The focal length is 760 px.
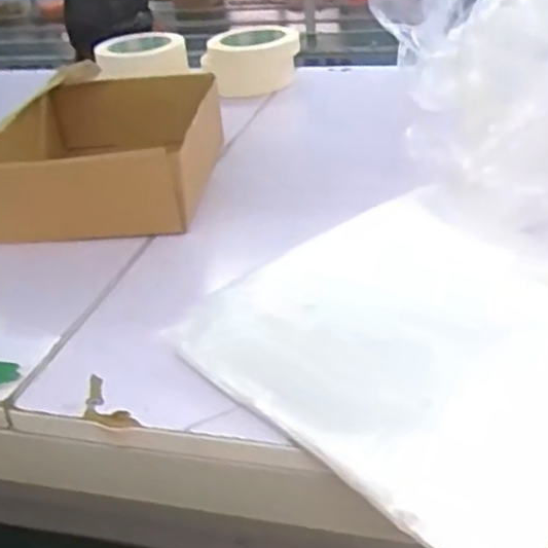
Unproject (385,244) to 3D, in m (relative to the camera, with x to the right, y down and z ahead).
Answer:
(0.070, -0.019, 0.477)

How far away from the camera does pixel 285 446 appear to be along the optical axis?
0.384 meters

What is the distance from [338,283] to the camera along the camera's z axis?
0.443 metres

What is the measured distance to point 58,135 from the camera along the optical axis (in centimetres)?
74.5

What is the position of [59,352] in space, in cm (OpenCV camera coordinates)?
(-13.3, 4.8, 47.1)

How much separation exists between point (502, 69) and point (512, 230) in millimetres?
126

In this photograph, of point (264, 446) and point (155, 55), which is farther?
point (155, 55)

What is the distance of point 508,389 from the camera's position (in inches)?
14.48

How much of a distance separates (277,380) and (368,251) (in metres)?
0.112

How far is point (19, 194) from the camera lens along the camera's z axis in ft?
1.928

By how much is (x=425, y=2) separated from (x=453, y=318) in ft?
1.375

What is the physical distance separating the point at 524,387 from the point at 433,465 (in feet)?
0.201

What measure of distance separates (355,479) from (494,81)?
349 millimetres

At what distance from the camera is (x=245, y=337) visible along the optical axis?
43.0cm

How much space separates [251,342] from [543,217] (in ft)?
0.842

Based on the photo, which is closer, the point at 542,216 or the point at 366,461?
the point at 366,461

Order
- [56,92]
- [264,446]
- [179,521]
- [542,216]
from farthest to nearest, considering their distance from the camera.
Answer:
[179,521]
[56,92]
[542,216]
[264,446]

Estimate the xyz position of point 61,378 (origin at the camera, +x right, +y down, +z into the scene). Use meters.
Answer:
(-0.128, 0.063, 0.458)

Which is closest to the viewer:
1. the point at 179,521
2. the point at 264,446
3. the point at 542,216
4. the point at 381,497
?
the point at 381,497

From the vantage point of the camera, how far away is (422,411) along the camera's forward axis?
370 millimetres

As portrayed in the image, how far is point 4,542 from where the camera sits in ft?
3.259

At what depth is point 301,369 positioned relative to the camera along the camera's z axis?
40.4 cm
